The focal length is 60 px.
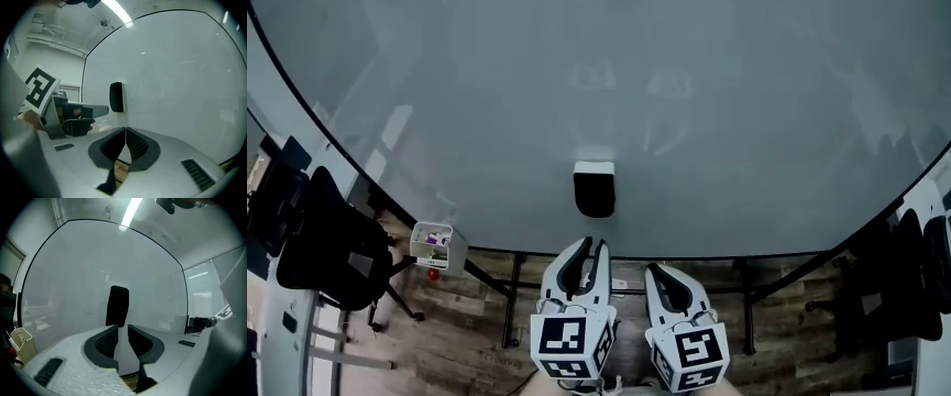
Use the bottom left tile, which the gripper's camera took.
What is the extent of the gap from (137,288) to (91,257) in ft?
0.62

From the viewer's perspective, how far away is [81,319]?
13.2cm

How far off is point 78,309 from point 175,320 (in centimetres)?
47.7

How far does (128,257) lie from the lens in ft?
0.67

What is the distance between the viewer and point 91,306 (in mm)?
145

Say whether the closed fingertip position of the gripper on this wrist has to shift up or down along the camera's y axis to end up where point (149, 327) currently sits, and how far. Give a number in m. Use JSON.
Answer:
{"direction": "down", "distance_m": 0.067}

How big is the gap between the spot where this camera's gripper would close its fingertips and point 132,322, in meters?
0.08

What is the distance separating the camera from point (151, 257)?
0.26 meters

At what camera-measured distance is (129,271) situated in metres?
0.20

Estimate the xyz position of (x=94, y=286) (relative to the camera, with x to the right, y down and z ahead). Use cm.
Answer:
(-8.4, -2.9, 15.3)

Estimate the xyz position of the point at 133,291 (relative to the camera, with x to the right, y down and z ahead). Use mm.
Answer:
(33, -19, 193)

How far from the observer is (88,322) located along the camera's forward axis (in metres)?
0.14

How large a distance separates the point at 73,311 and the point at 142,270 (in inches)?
10.91

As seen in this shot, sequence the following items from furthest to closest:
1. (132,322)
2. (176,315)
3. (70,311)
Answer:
1. (176,315)
2. (132,322)
3. (70,311)

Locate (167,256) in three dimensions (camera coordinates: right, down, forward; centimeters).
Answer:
(34.5, -32.0, 34.0)

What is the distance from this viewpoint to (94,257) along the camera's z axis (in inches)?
6.29

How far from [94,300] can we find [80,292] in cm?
4.5

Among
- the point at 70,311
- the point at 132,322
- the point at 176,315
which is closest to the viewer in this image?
the point at 70,311

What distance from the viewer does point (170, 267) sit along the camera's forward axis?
1.049 feet

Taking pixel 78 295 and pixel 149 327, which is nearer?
pixel 78 295

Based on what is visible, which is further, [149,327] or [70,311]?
[149,327]

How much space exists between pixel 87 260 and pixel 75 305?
5.65 inches

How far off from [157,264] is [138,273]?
0.16 metres

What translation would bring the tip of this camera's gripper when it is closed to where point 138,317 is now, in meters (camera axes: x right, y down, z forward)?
(0.044, 0.018, 0.080)

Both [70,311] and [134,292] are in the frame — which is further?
[134,292]

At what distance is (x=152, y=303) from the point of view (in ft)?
0.72

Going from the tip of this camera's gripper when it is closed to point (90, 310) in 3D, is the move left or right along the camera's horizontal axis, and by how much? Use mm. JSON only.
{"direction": "left", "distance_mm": 98}
